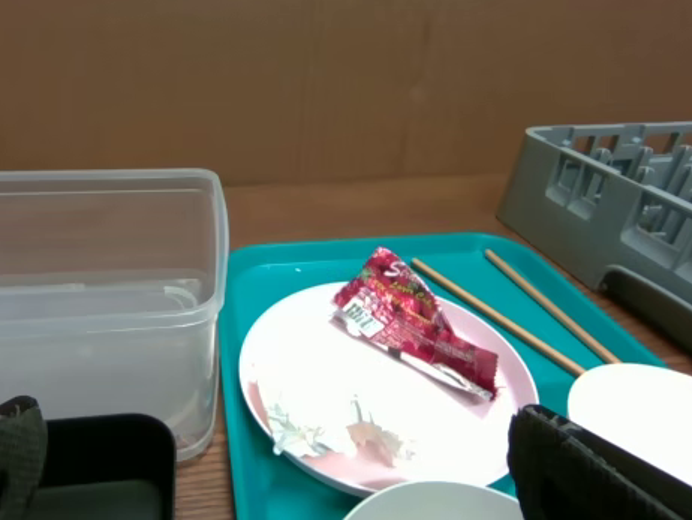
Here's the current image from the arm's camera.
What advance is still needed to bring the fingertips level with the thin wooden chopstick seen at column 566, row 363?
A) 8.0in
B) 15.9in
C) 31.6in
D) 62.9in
A
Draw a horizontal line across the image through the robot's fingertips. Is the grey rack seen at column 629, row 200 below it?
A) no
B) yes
A
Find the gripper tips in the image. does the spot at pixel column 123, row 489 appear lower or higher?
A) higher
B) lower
B
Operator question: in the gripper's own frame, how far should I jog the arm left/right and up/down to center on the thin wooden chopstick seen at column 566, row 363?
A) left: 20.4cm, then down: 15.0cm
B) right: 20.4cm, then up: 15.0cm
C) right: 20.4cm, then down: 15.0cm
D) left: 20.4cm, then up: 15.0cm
C
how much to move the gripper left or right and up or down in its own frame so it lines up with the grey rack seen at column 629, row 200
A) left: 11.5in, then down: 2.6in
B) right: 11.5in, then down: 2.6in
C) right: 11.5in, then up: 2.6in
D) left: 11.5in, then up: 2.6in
B
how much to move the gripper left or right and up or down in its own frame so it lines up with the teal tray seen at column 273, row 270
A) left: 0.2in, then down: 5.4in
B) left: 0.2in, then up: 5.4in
A
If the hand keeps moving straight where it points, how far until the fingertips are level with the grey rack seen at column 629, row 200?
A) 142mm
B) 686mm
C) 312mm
C
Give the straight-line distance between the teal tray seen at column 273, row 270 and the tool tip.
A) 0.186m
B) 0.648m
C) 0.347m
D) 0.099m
C
